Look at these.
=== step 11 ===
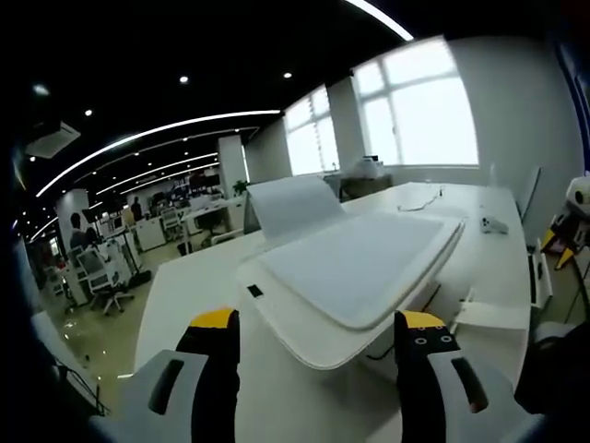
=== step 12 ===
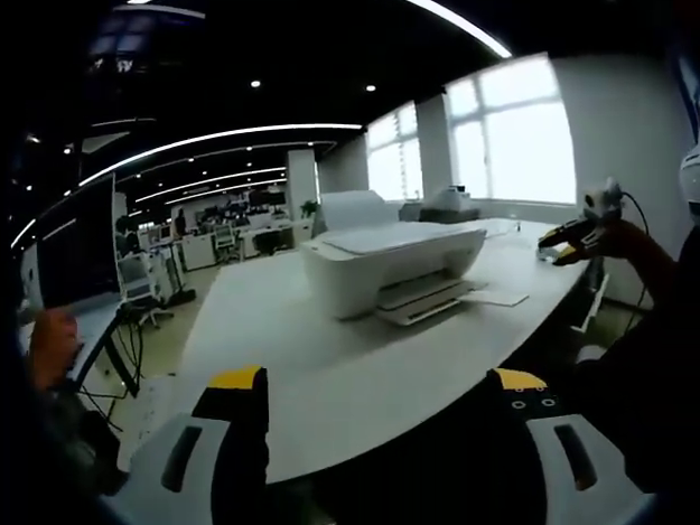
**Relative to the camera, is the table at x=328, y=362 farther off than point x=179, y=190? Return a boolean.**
False

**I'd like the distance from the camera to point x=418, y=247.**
Approx. 1.4 feet.

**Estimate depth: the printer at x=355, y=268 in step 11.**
Approx. 0.8 feet.

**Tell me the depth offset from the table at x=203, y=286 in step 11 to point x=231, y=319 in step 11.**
Approx. -1.5 feet.

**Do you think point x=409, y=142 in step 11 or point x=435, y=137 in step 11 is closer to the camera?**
Point x=435, y=137 in step 11.

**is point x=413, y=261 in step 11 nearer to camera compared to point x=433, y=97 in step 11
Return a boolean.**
True

